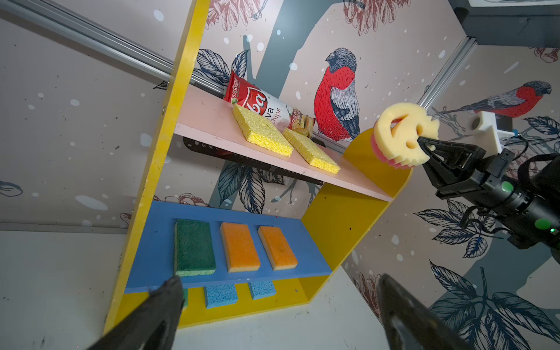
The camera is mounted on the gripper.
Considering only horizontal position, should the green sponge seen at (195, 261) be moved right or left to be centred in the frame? Right
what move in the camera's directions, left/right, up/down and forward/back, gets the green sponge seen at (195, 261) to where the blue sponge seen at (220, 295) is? Right: 0.014 m; down: 0.126 m; forward: 0.111 m
